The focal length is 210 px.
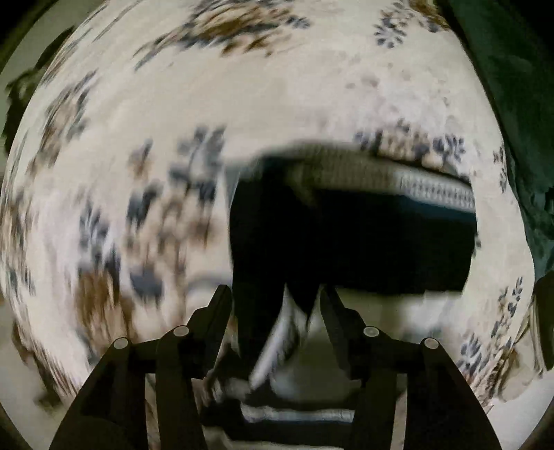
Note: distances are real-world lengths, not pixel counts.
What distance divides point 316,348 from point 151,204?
0.643 ft

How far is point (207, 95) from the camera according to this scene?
0.174 meters

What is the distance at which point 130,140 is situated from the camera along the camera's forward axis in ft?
0.580

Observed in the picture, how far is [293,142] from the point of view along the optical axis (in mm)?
173

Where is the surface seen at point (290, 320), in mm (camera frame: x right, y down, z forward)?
(13, 69, 164)

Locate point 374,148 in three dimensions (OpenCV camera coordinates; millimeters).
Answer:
(92, -79, 171)

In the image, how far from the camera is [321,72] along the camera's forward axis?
17.1cm

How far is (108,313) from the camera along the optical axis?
0.185 metres

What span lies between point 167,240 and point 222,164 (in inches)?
3.32

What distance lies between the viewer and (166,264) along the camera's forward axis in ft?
0.592

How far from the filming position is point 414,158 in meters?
0.170

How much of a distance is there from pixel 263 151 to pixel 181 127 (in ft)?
0.283

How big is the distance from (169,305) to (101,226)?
0.120 m

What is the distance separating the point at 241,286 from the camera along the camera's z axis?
0.172m
